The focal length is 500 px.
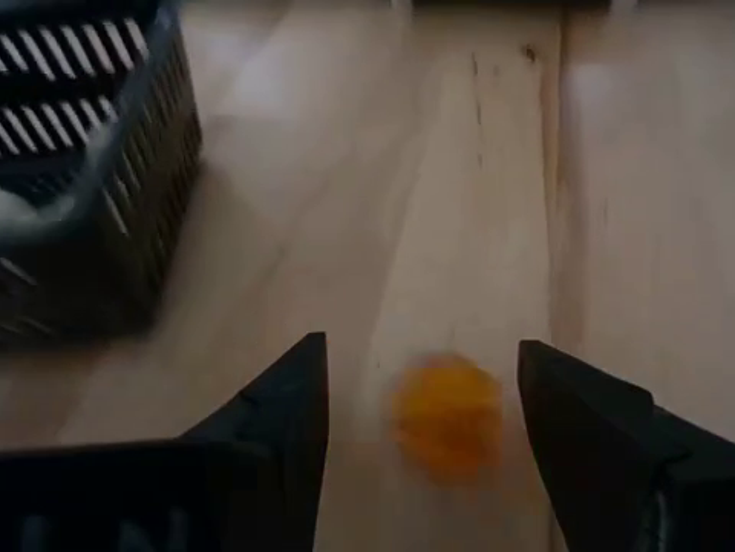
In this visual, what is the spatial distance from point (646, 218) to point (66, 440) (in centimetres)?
16.7

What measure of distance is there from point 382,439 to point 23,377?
0.10 meters

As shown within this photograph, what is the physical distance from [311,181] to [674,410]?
12.8 cm

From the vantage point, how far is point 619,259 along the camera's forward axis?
13.3 centimetres

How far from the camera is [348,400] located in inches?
4.72

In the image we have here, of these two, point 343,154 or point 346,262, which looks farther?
point 343,154

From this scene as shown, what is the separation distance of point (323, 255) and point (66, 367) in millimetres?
76

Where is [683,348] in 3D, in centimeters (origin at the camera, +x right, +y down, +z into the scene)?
(7.7, 1.8, 11.3)

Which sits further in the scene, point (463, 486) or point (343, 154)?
point (343, 154)

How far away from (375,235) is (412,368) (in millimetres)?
48

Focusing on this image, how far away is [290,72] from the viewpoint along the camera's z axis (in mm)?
226

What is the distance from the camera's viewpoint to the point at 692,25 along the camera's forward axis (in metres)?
0.20

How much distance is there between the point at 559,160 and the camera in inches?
6.39

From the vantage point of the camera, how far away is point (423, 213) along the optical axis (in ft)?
0.51

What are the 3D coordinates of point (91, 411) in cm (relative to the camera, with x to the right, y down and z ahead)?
(-6.9, 3.4, 13.0)

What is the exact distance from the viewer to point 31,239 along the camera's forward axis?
0.10m

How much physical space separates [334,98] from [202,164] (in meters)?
0.06

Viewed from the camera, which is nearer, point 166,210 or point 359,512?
point 359,512

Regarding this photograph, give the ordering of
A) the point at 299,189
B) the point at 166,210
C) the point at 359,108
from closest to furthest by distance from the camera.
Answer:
the point at 166,210 → the point at 299,189 → the point at 359,108

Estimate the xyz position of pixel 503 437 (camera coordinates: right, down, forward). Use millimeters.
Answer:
(30, 36, 108)

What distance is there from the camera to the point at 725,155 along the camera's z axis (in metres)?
0.15

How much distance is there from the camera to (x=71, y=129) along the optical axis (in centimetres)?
19.0

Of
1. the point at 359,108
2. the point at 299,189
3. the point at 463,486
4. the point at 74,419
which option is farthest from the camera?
the point at 359,108
